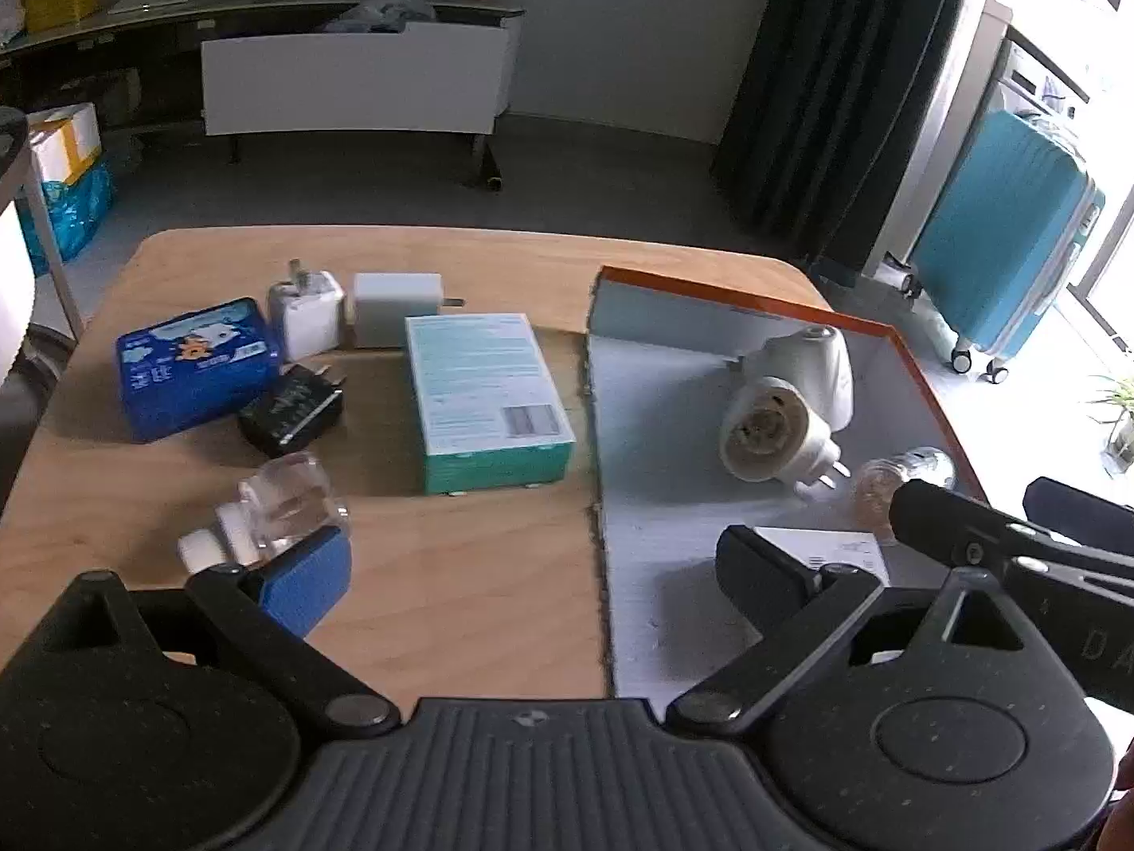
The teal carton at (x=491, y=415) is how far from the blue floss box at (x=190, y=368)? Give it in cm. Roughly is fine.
15 centimetres.
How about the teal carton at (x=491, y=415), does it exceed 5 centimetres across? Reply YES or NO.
YES.
